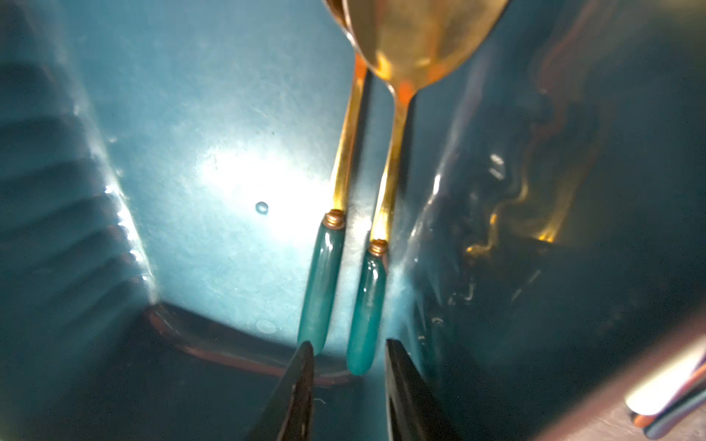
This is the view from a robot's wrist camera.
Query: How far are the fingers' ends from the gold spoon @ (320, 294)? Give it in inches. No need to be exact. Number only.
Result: 1
